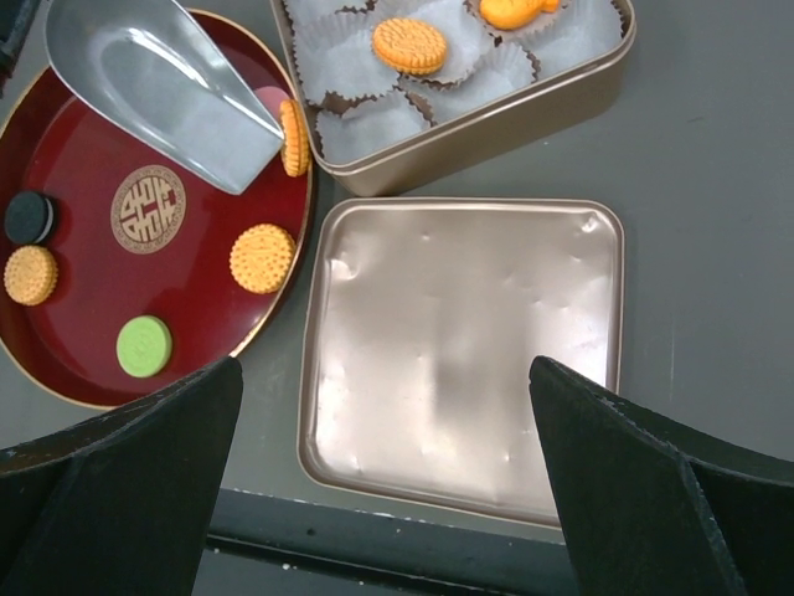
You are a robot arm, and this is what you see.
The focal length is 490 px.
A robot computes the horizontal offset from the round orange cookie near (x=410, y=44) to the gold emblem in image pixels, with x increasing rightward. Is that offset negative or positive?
negative

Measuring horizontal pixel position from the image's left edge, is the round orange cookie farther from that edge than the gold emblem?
yes

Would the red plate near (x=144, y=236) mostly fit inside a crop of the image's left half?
yes

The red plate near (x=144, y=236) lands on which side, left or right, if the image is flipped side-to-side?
right

